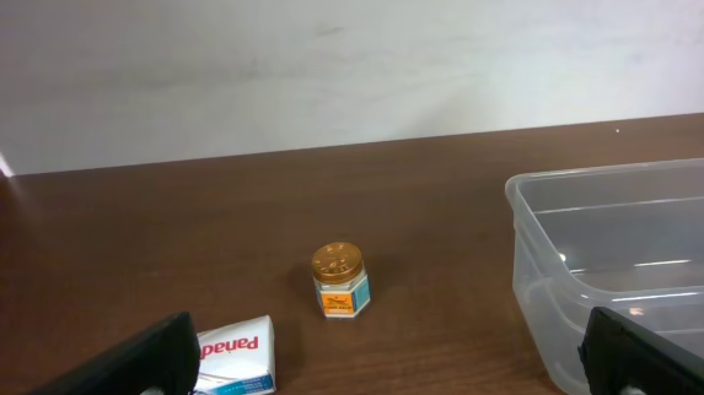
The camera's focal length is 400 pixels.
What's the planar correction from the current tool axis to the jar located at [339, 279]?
left: 4.0 cm and down: 11.5 cm
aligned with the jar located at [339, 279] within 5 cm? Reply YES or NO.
NO
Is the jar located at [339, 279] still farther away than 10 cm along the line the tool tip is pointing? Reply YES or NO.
YES
